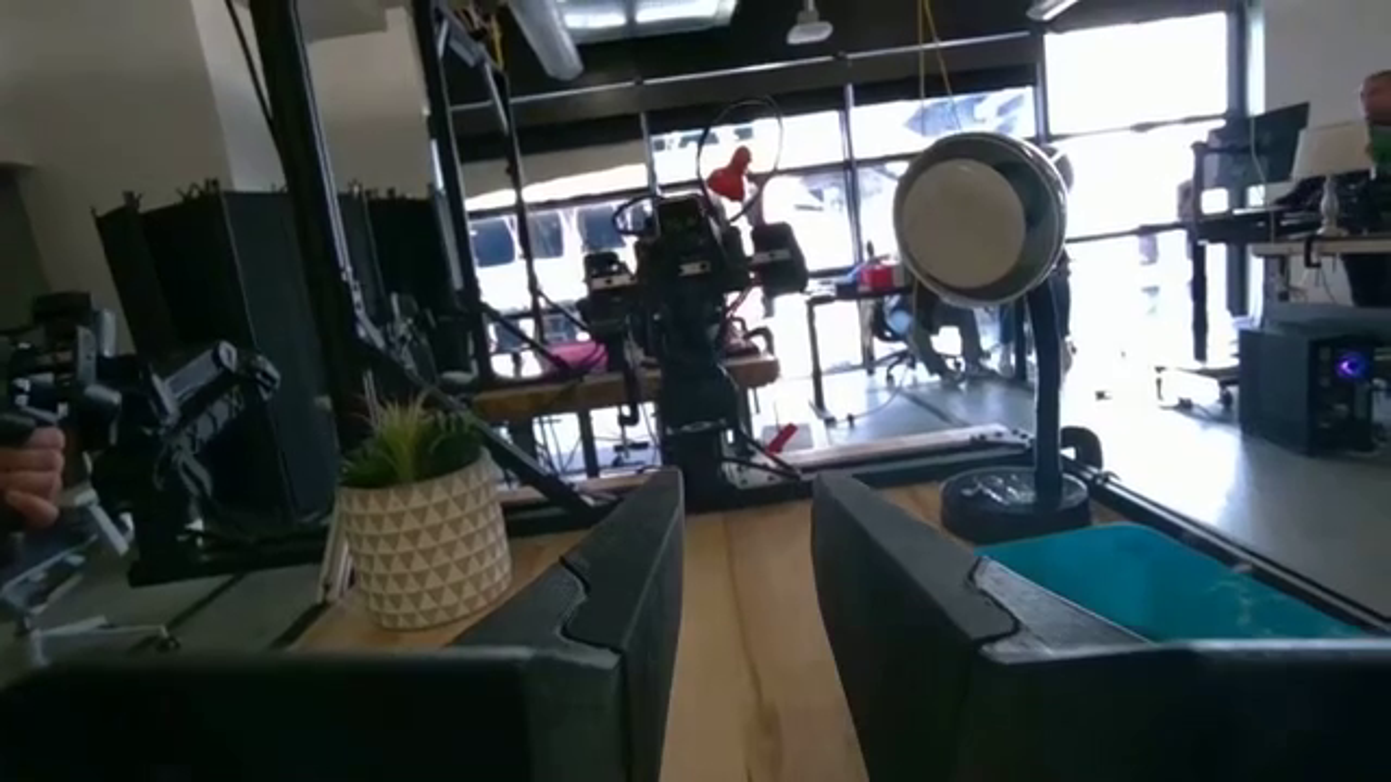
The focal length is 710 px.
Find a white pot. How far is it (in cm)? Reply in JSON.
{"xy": [422, 528], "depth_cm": 57.2}
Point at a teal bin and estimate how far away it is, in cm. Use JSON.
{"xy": [1118, 568], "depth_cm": 45.2}
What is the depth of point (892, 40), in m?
4.631
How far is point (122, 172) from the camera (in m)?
3.608
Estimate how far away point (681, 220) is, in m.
0.619
